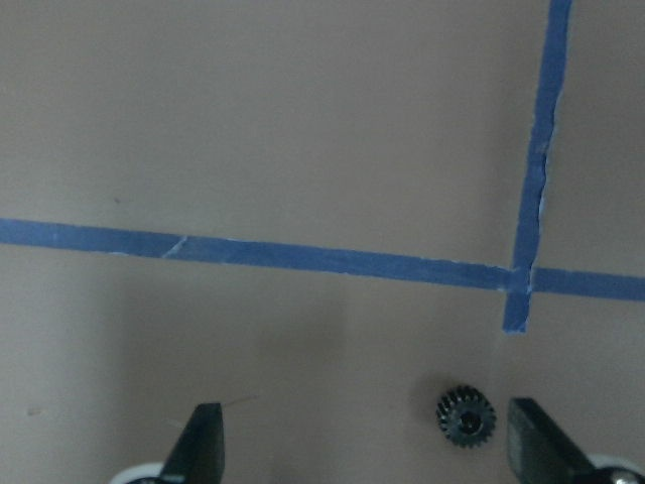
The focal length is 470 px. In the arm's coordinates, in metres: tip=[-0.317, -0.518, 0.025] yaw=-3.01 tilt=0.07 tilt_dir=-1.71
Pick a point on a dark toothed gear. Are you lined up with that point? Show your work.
Dark toothed gear: pixel (467, 417)
Where the gripper would land: (354, 381)
Gap right in the image ≈ 0.045 m
Gap up in the image ≈ -0.014 m
Image right, in the arm's axes = (cos(yaw), sin(yaw)) = (cos(-3.01), sin(-3.01)) = (-0.991, -0.131)
Image up, in the arm's axes = (-sin(yaw), cos(yaw)) = (0.131, -0.991)
Move = gap right × image right + gap up × image up = 0.045 × (-0.991, -0.131) + (-0.014) × (0.131, -0.991) = (-0.046, 0.008) m
New position = tip + move = (-0.317, -0.518) + (-0.046, 0.008) = (-0.363, -0.510) m
Distance to move = √((-0.046)² + 0.008²) = 0.047 m
Lined up (within 0.02 m)? 0.047 ≥ 0.02, so no
